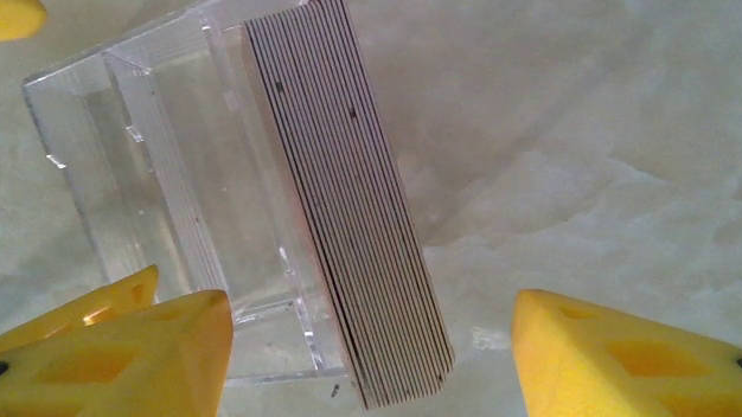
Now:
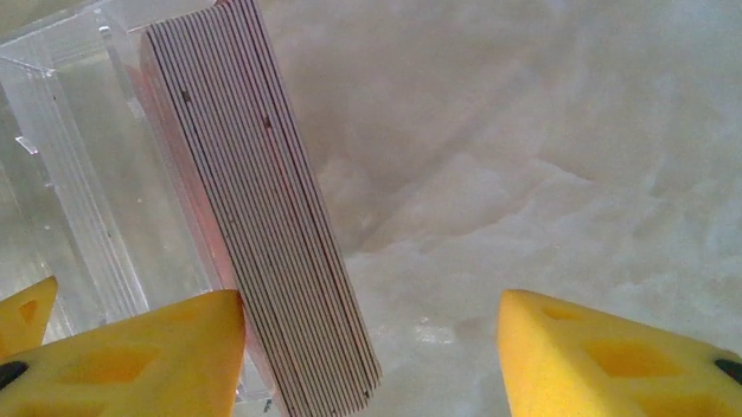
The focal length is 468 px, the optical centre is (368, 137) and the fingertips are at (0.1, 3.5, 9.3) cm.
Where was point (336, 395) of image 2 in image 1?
[410, 377]
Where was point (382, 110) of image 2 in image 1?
[450, 107]
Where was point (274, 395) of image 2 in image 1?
[350, 373]
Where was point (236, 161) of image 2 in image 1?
[323, 149]
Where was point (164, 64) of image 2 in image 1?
[260, 58]
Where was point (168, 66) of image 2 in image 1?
[265, 60]
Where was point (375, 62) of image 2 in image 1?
[445, 59]
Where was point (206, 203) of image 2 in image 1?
[294, 189]
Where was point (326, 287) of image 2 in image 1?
[404, 271]
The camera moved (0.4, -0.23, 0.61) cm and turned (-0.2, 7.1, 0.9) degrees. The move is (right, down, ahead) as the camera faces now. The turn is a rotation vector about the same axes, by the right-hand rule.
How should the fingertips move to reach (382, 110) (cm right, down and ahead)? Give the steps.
Match in image 1: (450, 107)
Lens distortion: small
Corrected for the turn = (450, 107) rotated by (0.2, -7.1, -0.9) degrees = (391, 105)
Disparity in x = 391 - 382 = 9 px, too small to triangulate
Estimated depth ≈ 16.3 cm
Right of the camera = (x - centre x) × depth / focal length = (382 - 368) × 16.3 / 468 = 0.5 cm
Down from the camera = (y - centre y) × depth / focal length = (110 - 137) × 16.3 / 468 = -0.9 cm
Offset = (right, down, depth) - fingertips = (0.5, -0.9, 16.3) - (0.1, 3.5, 9.3) = (0.4, -4.4, 7.0) cm
If I closed now, would that point be between the fingertips? no
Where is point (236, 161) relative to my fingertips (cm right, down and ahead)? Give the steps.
Match in image 1: (323, 149)
Lens distortion: small
Corrected for the turn = (323, 149) rotated by (0.2, -7.1, -0.9) degrees = (264, 149)
Disparity in x = 264 - 236 = 28 px
Pixels from centre = 264 - 368 = -104 px
Depth = (focal length × move right - pixels from centre × move ahead) / disparity = (468 × 0.4 - (-104) × 0.61) / 28 = (187.2 - (-63.44)) / 28 = 250.64 / 28 = 9.0 cm
Right of the camera = (x - centre x) × depth / focal length = (236 - 368) × 9.0 / 468 = -2.5 cm
Down from the camera = (y - centre y) × depth / focal length = (161 - 137) × 9.0 / 468 = 0.5 cm
Offset = (right, down, depth) - fingertips = (-2.5, 0.5, 9.0) - (0.1, 3.5, 9.3) = (-2.6, -3.0, -0.3) cm
If I closed now, would that point be between the fingertips? no
